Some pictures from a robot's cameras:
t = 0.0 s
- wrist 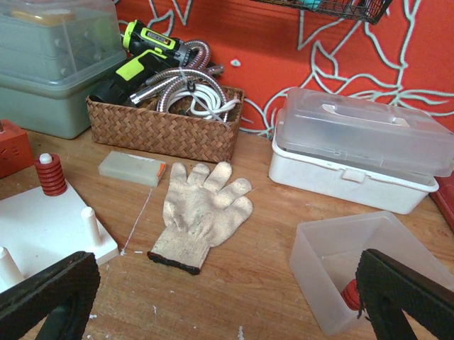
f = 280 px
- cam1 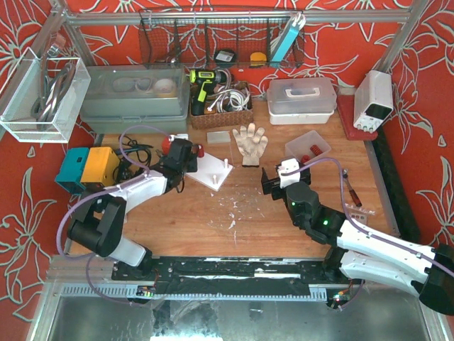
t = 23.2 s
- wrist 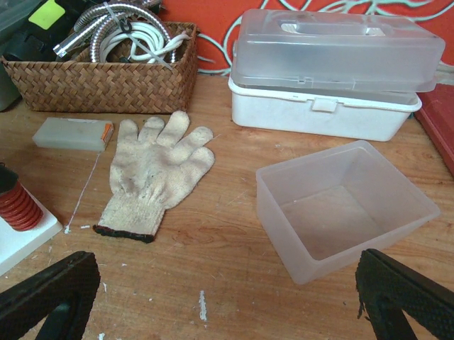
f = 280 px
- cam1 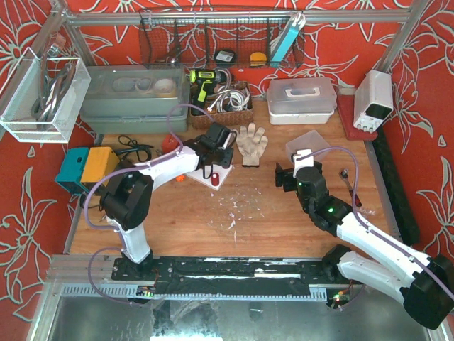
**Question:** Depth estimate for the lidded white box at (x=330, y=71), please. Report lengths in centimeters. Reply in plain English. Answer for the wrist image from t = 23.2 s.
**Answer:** In camera coordinates, the lidded white box at (x=330, y=71) has a depth of 35.4 cm.

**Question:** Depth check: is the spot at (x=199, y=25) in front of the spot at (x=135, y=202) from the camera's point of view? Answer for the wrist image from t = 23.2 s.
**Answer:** no

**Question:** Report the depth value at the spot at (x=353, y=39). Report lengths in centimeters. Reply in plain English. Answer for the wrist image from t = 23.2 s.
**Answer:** The spot at (x=353, y=39) lies at roughly 34.0 cm from the camera.

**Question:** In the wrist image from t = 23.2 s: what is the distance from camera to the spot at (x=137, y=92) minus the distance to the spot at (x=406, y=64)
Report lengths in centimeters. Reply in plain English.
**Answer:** The depth gap between the spot at (x=406, y=64) and the farther spot at (x=137, y=92) is 6.3 cm.

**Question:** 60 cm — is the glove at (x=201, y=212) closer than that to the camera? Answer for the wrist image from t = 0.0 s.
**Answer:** yes

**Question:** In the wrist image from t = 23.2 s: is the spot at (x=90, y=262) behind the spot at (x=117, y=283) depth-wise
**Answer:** no

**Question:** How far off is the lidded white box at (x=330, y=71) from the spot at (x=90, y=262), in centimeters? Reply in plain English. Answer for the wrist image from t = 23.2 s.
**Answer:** The direct distance between the spot at (x=90, y=262) and the lidded white box at (x=330, y=71) works out to 35.6 cm.

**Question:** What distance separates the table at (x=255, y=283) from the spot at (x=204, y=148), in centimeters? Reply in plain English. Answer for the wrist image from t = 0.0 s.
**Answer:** The distance from the table at (x=255, y=283) to the spot at (x=204, y=148) is 23.5 cm.

